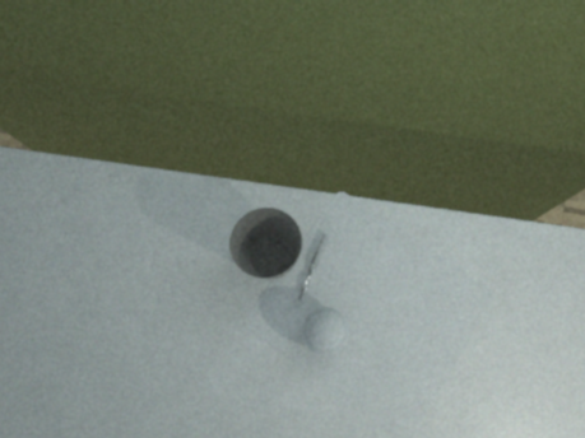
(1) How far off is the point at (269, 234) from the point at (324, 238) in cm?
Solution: 8.5
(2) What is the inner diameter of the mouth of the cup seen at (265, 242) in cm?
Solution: 9.5
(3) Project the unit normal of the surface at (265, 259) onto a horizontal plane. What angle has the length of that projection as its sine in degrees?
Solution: 0
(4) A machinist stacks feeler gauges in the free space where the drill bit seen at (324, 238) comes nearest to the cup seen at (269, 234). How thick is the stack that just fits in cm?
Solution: 2.1
